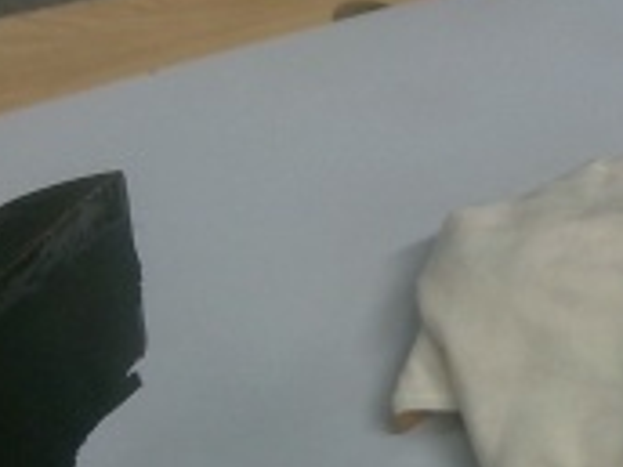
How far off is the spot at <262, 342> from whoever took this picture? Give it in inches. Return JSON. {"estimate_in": 11.7}
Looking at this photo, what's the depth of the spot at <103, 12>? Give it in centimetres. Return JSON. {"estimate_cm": 45.7}
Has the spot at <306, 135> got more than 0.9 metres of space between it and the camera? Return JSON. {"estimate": false}
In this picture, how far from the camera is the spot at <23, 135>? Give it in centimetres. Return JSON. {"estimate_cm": 35.7}
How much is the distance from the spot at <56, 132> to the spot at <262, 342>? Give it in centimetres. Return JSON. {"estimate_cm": 13.8}
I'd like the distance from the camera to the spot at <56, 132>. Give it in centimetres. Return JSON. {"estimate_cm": 36.0}
